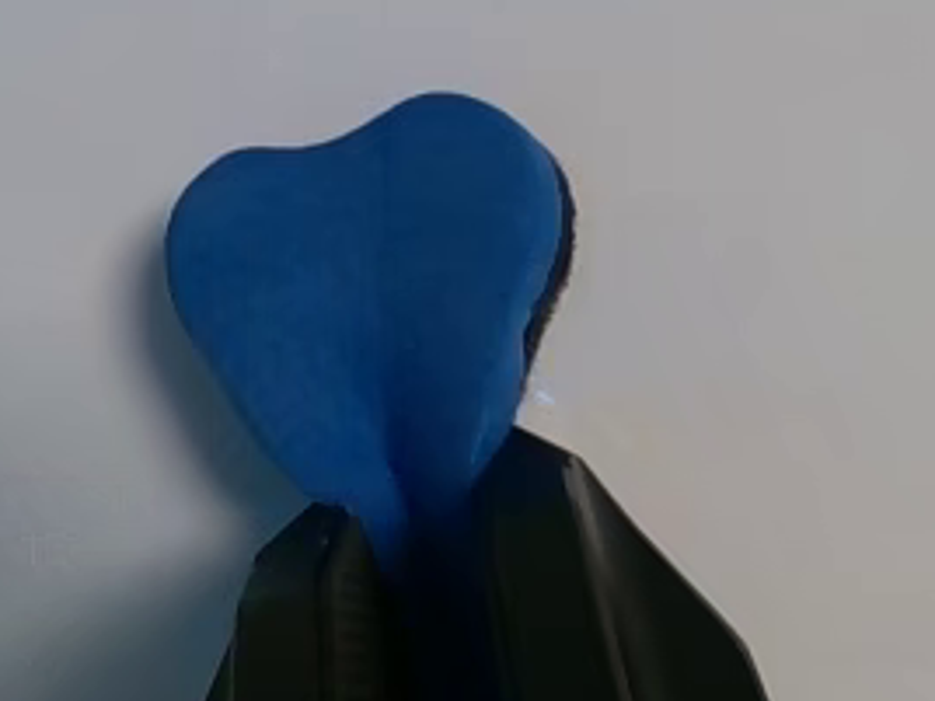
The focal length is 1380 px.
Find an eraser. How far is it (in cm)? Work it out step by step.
Location: (364, 280)
Edge pixels: (232, 407), (566, 191)
Size in the image = √((566 − 232)² + (407 − 191)²) = 398 px
Real size ≈ 3.8 cm
Distance from the camera = focal length × real size ÷ size in the image = 1380 × 3.8 ÷ 398 = 13.2 cm
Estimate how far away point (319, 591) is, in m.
0.107
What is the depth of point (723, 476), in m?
0.152
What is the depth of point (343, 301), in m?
0.130
